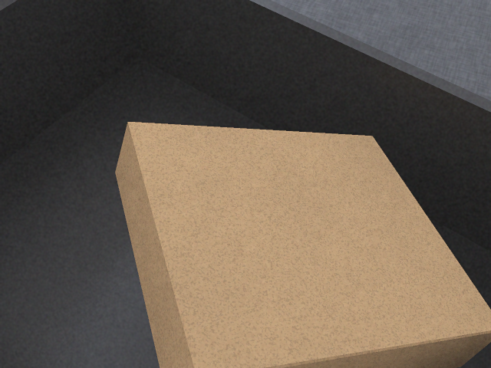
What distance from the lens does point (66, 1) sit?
410mm

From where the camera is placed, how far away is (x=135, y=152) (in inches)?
10.36

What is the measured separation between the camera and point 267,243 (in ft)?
0.811

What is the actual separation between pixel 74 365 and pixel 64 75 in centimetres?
23.0

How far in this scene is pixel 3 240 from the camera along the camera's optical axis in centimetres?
39.7

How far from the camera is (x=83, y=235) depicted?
0.401 meters

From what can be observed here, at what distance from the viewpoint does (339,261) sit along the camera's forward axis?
25.4cm

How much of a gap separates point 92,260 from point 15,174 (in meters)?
0.104

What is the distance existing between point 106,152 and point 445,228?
27.2 centimetres

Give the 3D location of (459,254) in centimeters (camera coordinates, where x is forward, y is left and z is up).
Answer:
(39.9, -15.6, -5.1)

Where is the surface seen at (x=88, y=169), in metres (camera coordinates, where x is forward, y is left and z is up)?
(0.437, 0.125, 0.012)

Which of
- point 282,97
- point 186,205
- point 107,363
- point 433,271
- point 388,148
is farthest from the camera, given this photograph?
point 282,97

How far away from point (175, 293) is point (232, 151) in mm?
97

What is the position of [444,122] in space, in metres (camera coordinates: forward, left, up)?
(0.347, -0.126, 0.039)

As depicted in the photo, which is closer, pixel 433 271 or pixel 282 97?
pixel 433 271

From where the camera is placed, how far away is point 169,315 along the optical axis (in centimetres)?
21.7

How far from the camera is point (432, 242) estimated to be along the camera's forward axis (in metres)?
0.288

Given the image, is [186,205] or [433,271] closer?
[186,205]

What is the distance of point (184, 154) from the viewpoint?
272 millimetres

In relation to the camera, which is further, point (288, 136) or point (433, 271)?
point (288, 136)

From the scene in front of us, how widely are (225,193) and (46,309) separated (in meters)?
0.181

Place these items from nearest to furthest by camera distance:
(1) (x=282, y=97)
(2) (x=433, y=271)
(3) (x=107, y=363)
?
1. (2) (x=433, y=271)
2. (3) (x=107, y=363)
3. (1) (x=282, y=97)

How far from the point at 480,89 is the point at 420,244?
0.280 m
